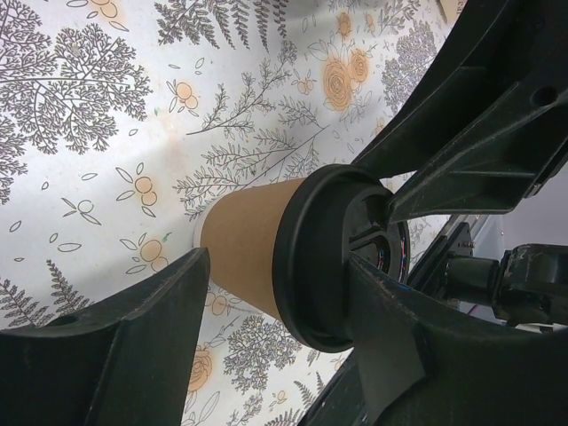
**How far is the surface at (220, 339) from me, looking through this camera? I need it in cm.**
23.0

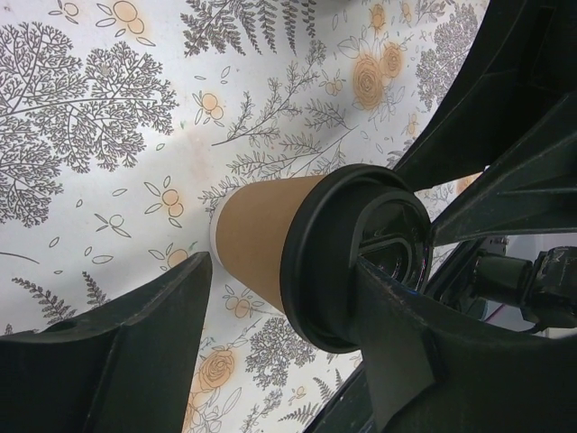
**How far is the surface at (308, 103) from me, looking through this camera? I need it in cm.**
25.8

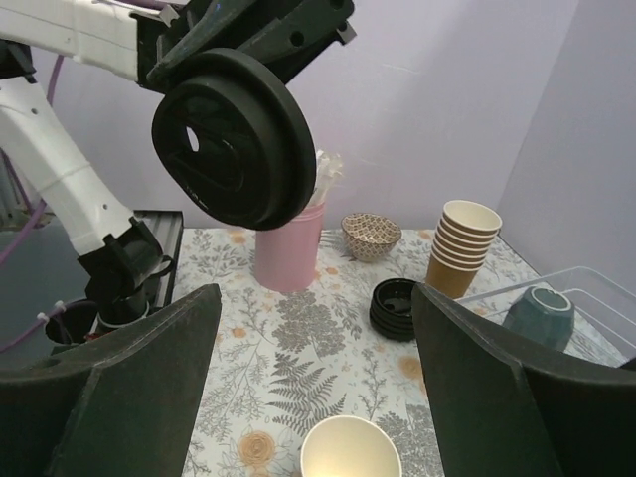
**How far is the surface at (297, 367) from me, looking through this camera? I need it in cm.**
52.1

